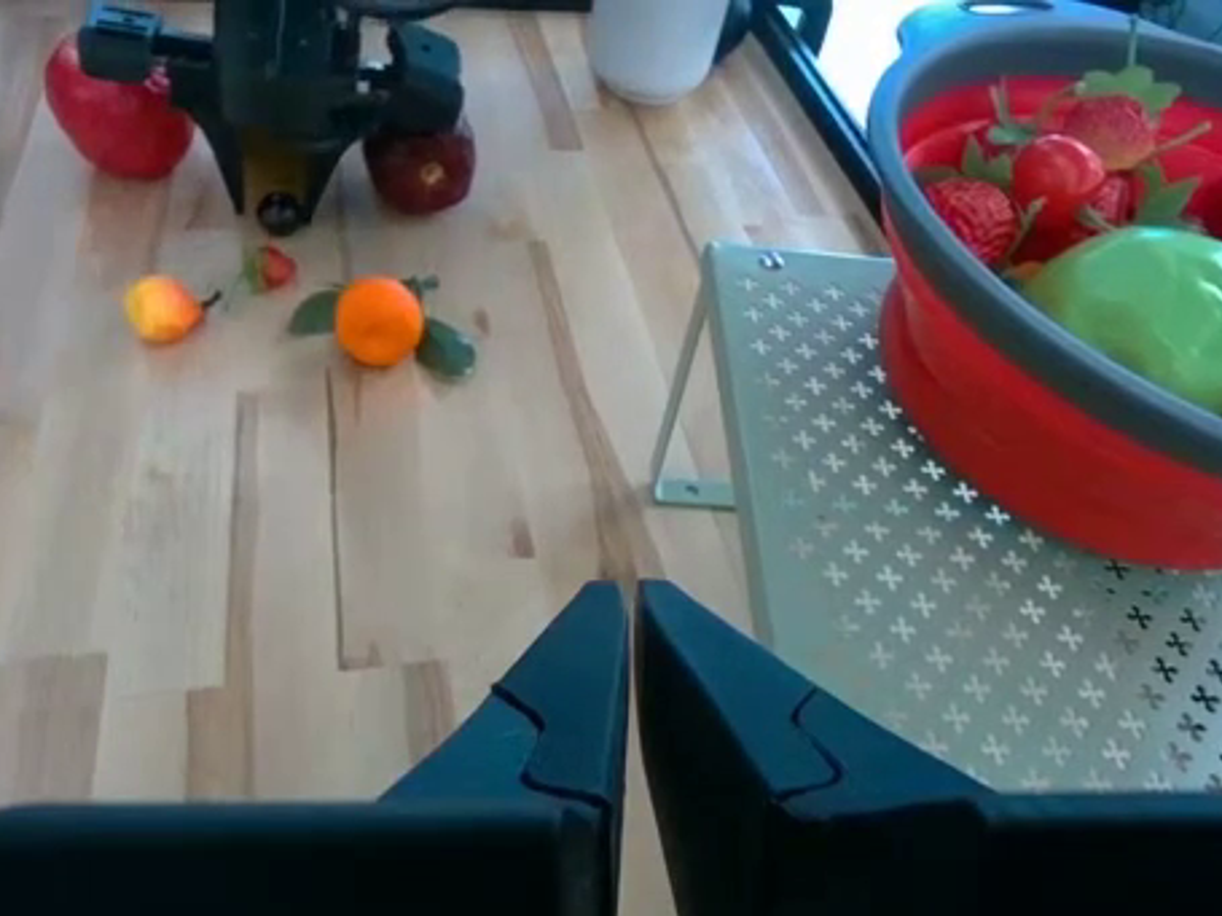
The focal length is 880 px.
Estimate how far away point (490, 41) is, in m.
0.669
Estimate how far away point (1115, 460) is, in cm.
19.6
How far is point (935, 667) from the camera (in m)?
0.221
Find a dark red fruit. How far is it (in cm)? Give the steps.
Pixel: (965, 200)
Edges: (949, 178), (1008, 248)
Size in the image = sqrt((1008 - 949)^2 + (248 - 178)^2) = 92 px
Actual size ≈ 2.6 cm
Depth = focal length * actual size / size in the image = 880 * 2.6 / 92 = 24.9 cm
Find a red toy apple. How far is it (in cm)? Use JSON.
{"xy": [130, 132], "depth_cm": 48.6}
